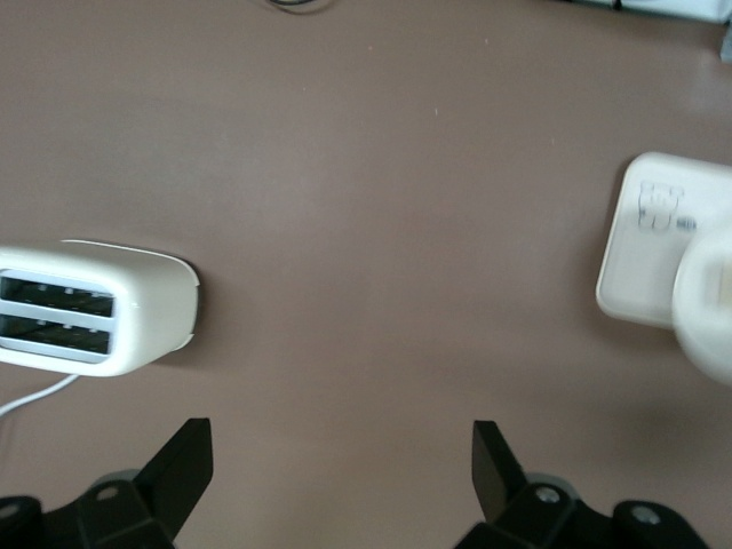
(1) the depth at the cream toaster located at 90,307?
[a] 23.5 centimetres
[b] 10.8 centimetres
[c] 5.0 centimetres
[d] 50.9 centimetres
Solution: [d]
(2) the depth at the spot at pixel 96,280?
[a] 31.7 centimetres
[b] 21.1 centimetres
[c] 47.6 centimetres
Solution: [c]
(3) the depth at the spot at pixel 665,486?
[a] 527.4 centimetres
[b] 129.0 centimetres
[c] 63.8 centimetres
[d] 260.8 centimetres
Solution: [c]
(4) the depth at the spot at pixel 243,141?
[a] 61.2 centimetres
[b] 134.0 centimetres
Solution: [a]
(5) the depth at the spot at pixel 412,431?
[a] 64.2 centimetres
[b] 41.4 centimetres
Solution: [a]
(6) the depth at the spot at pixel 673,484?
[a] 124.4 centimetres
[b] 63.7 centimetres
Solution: [b]
